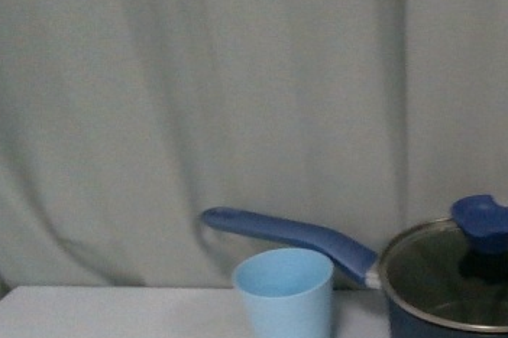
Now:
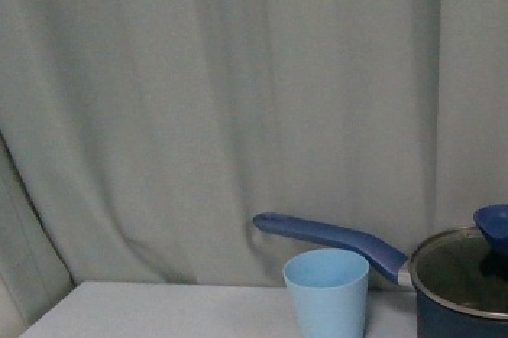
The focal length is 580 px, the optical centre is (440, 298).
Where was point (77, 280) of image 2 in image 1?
[8, 285]
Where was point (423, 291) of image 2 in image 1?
[394, 299]
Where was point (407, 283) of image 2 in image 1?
[377, 287]
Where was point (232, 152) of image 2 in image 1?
[171, 139]
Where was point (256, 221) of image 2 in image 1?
[206, 218]
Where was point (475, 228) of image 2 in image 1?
[452, 222]
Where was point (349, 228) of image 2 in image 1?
[311, 224]
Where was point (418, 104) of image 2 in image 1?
[384, 80]
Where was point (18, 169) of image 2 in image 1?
out of view
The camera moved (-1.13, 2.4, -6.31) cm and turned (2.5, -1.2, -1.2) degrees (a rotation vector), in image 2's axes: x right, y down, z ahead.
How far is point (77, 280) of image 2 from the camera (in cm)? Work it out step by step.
In image 1: (8, 285)
Lens distortion: too large to triangulate
Estimated depth: about 64.8 cm
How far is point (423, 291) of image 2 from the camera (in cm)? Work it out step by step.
In image 1: (394, 299)
Lens distortion: small
Corrected for the turn = (394, 299) rotated by (-2.5, 1.2, 1.2) degrees = (406, 323)
Parallax in y = 323 - 291 = 32 px
Pixels from centre = 323 - 298 = 25 px
Depth = (focal length * move down - pixels from centre * move ahead) / parallax = (580 * 2.4 - 25 * (-6.31)) / 32 = (1392 - (-157.75)) / 32 = 1549.75 / 32 = 48.4 cm
